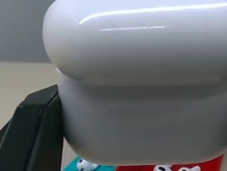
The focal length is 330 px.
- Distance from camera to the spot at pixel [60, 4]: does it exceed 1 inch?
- Yes.
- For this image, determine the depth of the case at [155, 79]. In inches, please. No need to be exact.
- ~3 inches.
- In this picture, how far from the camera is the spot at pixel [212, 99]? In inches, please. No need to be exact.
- ~3 inches.
